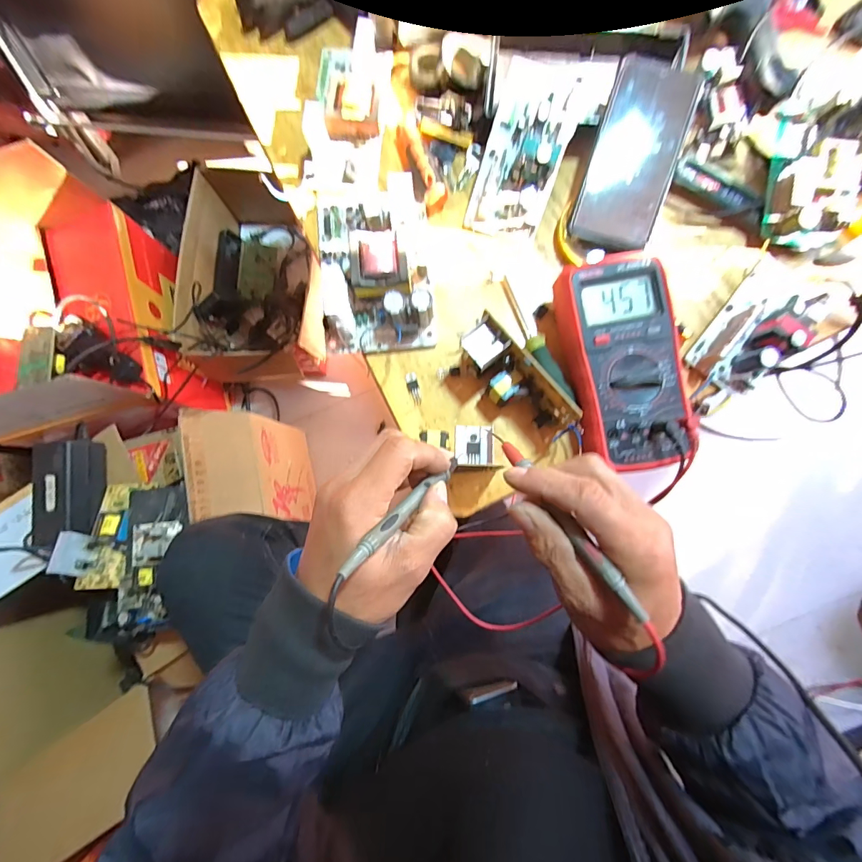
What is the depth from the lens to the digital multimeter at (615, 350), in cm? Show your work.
Opposite edges: (604, 257), (646, 470)
Physical size across the view ≈ 19.3 cm
Size in the image = √((646 - 604)² + (470 - 257)²) = 217 px
Focal length ≈ 410 px
Distance = focal length · physical size / size in the image = 410 · 19.3 / 217 = 36.5 cm
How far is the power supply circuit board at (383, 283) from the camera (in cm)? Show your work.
Opposite edges: (375, 194), (375, 352)
Physical size across the view ≈ 15.0 cm
Size in the image = 352 - 194 = 158 px
Distance = focal length · physical size / size in the image = 410 · 15.0 / 158 = 38.9 cm
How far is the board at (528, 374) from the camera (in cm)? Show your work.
Opposite edges: (480, 318), (575, 425)
Physical size across the view ≈ 12.6 cm
Size in the image = √((575 - 480)² + (425 - 318)²) = 143 px
Distance = focal length · physical size / size in the image = 410 · 12.6 / 143 = 36.1 cm
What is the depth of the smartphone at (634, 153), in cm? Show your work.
Opposite edges: (664, 64), (604, 250)
Physical size across the view ≈ 18.0 cm
Size in the image = √((664 - 604)² + (250 - 64)²) = 195 px
Distance = focal length · physical size / size in the image = 410 · 18.0 / 195 = 37.8 cm
